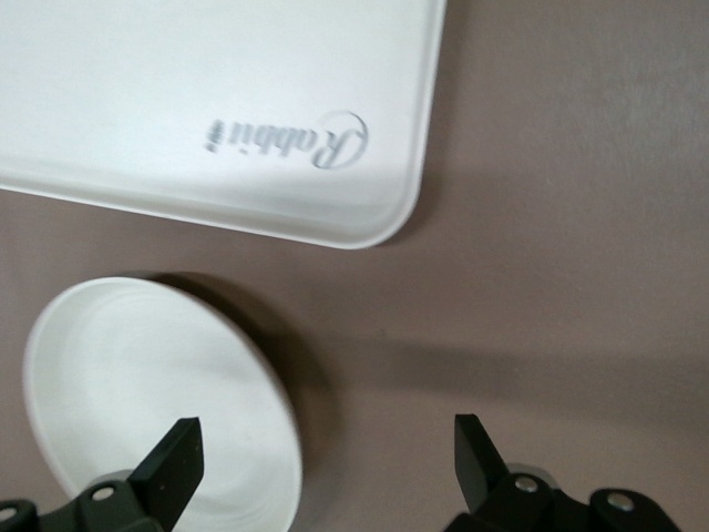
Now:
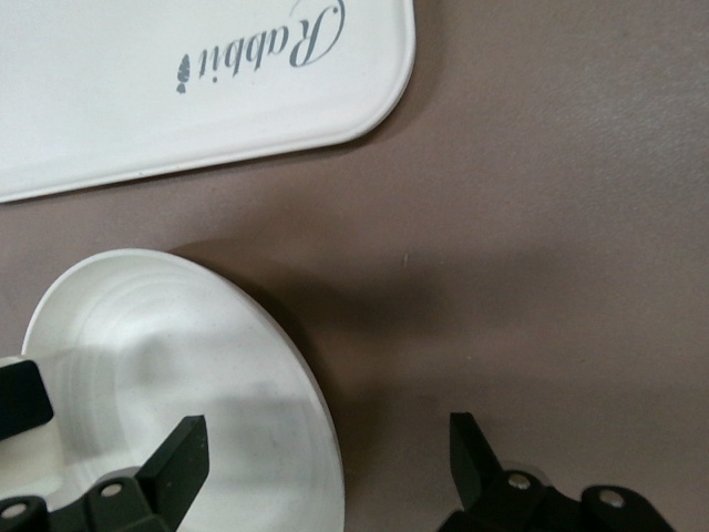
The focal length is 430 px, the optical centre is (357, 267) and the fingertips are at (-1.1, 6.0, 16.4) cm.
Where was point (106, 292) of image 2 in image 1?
[110, 298]
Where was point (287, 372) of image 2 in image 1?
[268, 393]
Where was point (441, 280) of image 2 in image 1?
[413, 355]
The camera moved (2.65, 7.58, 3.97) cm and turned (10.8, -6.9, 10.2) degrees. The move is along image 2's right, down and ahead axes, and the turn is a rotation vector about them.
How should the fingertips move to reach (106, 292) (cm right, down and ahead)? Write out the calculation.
Same point in image 1: (110, 298)
Lens distortion: small
Without the rotation = (110, 298) rotated by (-10.8, 6.9, -10.2) degrees = (182, 416)
Parallax in y = 416 − 292 = 124 px
Pixels from centre = 416 − 267 = 149 px
Depth = (focal length × move down − pixels from centre × move ahead) / parallax = (430 × 7.58 − 149 × 3.97) / 124 = (3259.4 − 591.53) / 124 = 2667.87 / 124 = 21.5 cm
Right of the camera = (x − centre x) × depth / focal length = (106 − 357) × 21.5 / 430 = -12.6 cm
Down from the camera = (y − centre y) × depth / focal length = (292 − 267) × 21.5 / 430 = 1.2 cm
From the fingertips = (right, down, depth) − fingertips = (-12.6, 1.2, 21.5) − (-1.1, 6.0, 16.4) = (-11.5, -4.8, 5.1) cm
Between the fingers? no
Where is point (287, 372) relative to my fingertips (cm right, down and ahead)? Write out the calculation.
Same point in image 1: (268, 393)
Lens distortion: small
Without the rotation = (268, 393) rotated by (-10.8, 6.9, -10.2) degrees = (348, 495)
Parallax in y = 495 − 372 = 123 px
Pixels from centre = 495 − 267 = 228 px
Depth = (focal length × move down − pixels from centre × move ahead) / parallax = (430 × 7.58 − 228 × 3.97) / 123 = (3259.4 − 905.16) / 123 = 2354.24 / 123 = 19.1 cm
Right of the camera = (x − centre x) × depth / focal length = (287 − 357) × 19.1 / 430 = -3.1 cm
Down from the camera = (y − centre y) × depth / focal length = (372 − 267) × 19.1 / 430 = 4.7 cm
From the fingertips = (right, down, depth) − fingertips = (-3.1, 4.7, 19.1) − (-1.1, 6.0, 16.4) = (-2.0, -1.3, 2.7) cm
Between the fingers? no
